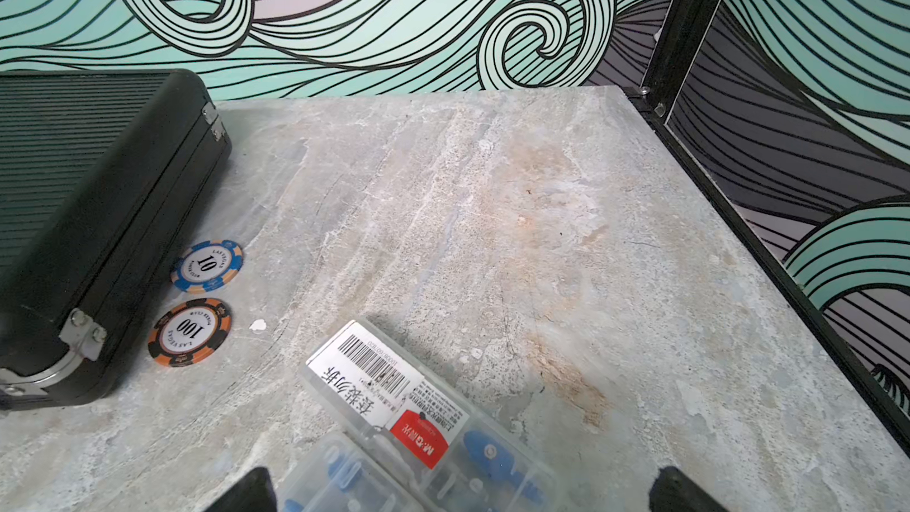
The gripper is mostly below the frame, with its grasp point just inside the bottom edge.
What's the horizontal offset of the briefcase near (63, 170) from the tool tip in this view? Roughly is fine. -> Left 21 cm.
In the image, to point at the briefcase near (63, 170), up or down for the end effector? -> Up.
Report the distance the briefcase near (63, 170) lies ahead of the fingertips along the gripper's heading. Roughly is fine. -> 14 cm.
